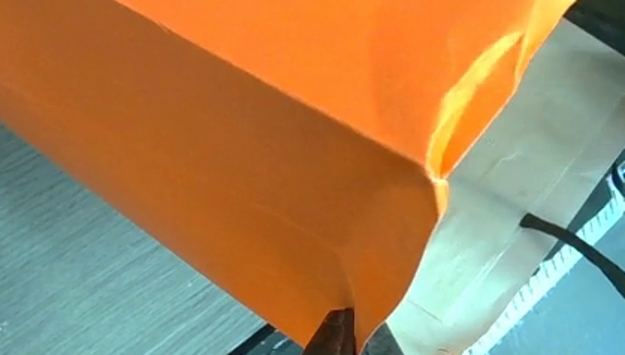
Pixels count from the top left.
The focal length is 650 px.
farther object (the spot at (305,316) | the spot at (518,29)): the spot at (305,316)
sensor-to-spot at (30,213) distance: 31.2 cm
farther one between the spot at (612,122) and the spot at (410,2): the spot at (612,122)
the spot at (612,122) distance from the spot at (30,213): 25.5 cm
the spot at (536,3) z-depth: 9.2 cm
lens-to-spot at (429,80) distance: 9.0 cm
